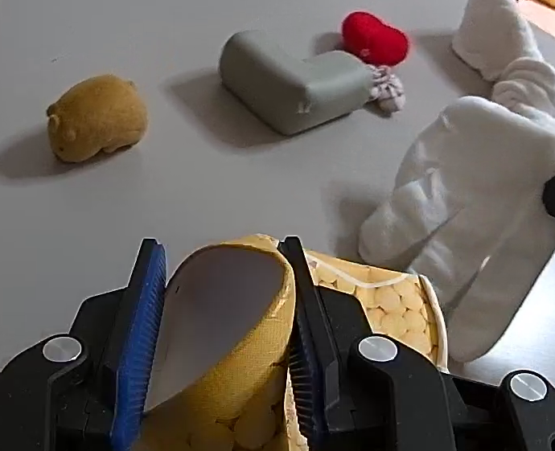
Question: Say whether the point at column 385, row 402 is located less than 2 inches from the camera that shot this. Reply YES or NO.
Answer: NO

Question: Say whether the point at column 120, row 27 is located less than 7 inches from the camera that shot this. Reply YES or NO.
Answer: NO

Question: Say whether the point at column 181, row 385 is located less than 2 inches from the camera that shot this. Reply YES or NO.
Answer: NO

Question: Say whether the point at column 6, row 211 is located less than 5.4 inches from the camera that shot this. Reply YES or NO.
Answer: NO

